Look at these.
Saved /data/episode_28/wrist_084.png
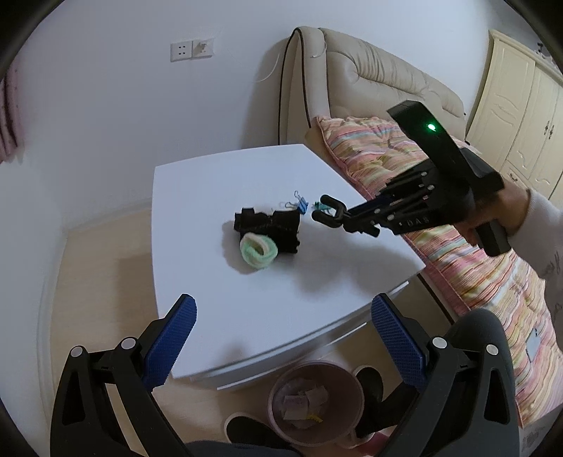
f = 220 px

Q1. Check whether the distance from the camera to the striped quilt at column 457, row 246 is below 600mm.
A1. Yes.

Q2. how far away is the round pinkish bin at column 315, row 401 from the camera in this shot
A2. Roughly 465mm.

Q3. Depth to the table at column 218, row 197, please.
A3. Roughly 321mm.

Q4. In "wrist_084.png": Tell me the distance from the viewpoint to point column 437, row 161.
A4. Roughly 133mm.

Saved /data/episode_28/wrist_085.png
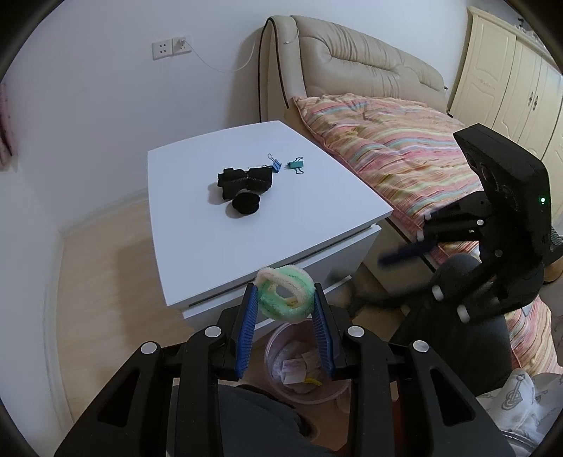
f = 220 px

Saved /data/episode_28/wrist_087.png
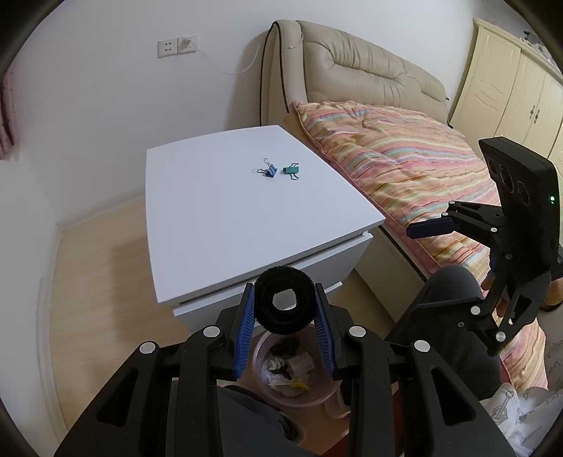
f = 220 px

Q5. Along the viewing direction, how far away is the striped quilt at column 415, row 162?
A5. Roughly 606mm.

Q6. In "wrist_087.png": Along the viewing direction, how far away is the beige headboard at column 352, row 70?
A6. Roughly 739mm.

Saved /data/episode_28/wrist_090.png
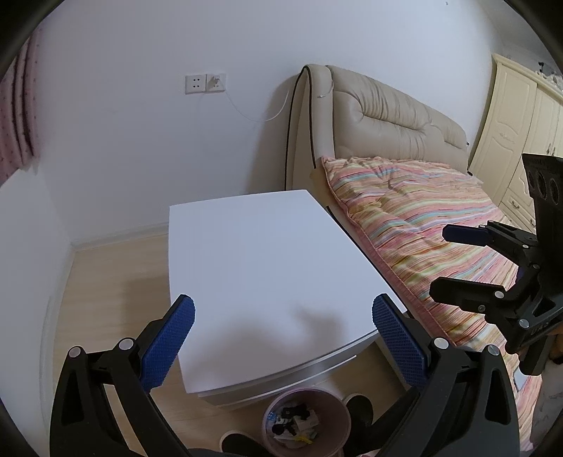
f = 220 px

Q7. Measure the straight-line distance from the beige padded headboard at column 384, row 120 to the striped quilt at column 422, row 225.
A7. Roughly 571mm.

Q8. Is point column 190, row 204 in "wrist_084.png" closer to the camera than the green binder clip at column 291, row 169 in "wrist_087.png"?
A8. Yes.

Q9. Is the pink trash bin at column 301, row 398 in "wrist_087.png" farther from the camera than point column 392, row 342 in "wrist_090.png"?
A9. Yes.

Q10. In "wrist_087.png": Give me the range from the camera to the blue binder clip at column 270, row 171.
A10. Roughly 357mm.

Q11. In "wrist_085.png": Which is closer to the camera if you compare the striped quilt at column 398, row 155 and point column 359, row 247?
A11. Point column 359, row 247.

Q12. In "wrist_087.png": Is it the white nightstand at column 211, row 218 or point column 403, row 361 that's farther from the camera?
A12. The white nightstand at column 211, row 218.

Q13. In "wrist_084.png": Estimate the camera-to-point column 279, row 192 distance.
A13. Roughly 345mm.

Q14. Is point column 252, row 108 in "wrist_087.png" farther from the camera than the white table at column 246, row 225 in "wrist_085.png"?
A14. Yes.

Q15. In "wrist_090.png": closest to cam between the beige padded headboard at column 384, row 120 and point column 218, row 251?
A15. Point column 218, row 251.

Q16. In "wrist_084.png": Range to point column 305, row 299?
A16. Roughly 223mm.

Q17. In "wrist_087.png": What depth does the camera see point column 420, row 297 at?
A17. Roughly 341mm.

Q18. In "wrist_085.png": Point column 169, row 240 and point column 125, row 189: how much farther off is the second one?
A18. Roughly 632mm.

